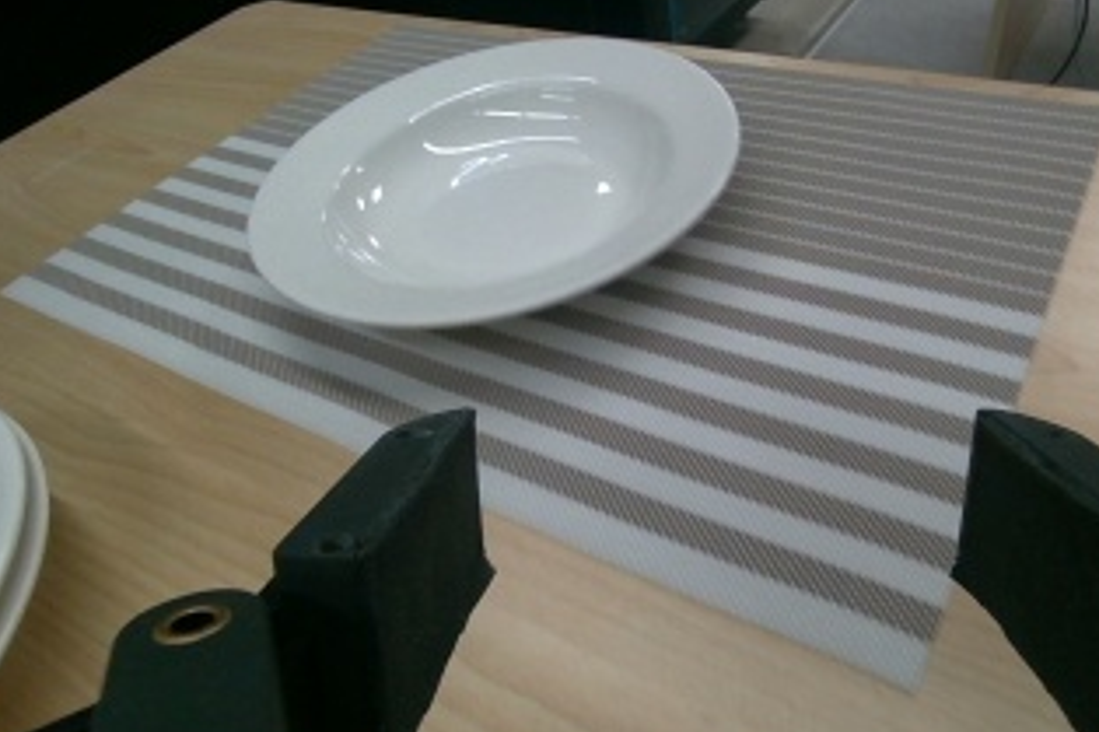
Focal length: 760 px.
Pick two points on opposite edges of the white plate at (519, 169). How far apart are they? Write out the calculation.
Physical span ≈ 20.4 cm
Edges: (250, 245), (736, 123)
Span in the image = √((736 − 250)² + (245 − 123)²) = 501 px
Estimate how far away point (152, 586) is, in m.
0.250
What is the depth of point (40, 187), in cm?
44.3
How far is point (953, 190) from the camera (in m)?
0.325
